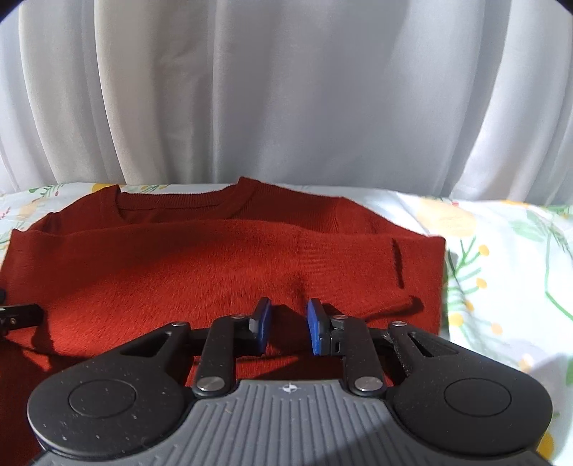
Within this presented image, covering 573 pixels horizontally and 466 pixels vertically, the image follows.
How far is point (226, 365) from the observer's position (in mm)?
62

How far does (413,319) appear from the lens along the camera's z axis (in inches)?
5.92

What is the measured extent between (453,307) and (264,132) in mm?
269

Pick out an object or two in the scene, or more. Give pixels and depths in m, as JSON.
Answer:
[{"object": "neckline", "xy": [183, 201], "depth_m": 0.252}, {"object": "ribbed cuff", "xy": [344, 265], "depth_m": 0.180}, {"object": "sweater", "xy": [179, 269], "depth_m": 0.174}, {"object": "white curtain", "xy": [287, 90], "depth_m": 0.264}]

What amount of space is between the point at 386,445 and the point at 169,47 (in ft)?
1.160

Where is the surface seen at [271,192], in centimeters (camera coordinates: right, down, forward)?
(-2.1, -4.7, 25.9)

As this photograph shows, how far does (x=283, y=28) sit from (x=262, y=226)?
21.1cm

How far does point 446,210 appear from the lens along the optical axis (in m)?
0.255

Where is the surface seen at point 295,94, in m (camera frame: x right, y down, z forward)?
(0.003, -0.162, 0.267)

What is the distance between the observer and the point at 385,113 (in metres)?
0.276

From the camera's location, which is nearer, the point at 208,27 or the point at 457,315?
the point at 457,315

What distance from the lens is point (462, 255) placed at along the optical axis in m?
0.218

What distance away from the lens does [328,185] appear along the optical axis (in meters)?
0.339

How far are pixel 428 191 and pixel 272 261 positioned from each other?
27.1cm

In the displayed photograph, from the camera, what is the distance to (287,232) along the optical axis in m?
0.200

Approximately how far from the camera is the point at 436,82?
24.0cm

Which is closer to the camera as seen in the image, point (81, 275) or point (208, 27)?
point (81, 275)

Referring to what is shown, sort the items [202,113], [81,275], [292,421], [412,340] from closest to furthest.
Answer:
[292,421], [412,340], [81,275], [202,113]
